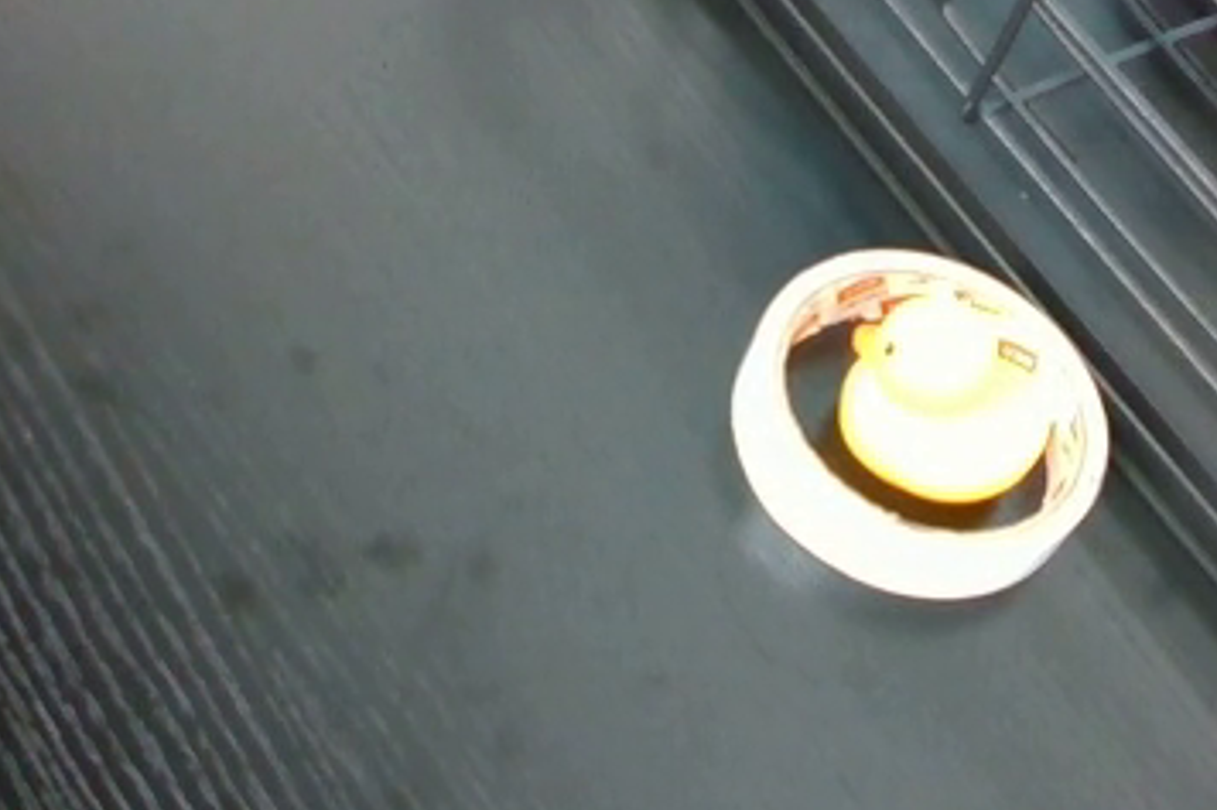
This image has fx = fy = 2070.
required jaw opening for the tape roll near (890,555) (cm) ... 8.9
the tape roll near (890,555) depth (from camera) (cm) ... 49.0
